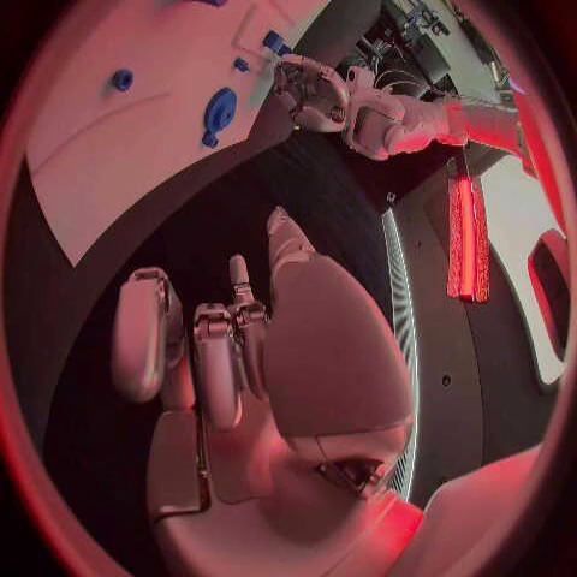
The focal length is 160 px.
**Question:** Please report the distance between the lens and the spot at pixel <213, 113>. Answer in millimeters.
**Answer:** approximately 161 millimeters

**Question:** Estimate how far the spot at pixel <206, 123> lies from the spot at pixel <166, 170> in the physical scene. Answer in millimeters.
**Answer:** approximately 78 millimeters

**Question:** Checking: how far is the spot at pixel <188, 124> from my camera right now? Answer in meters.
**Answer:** approximately 0.148 meters

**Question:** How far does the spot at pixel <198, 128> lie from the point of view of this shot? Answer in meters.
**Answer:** approximately 0.170 meters

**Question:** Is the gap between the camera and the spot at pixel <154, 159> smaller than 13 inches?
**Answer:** yes

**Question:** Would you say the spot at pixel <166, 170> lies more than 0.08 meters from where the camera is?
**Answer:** yes

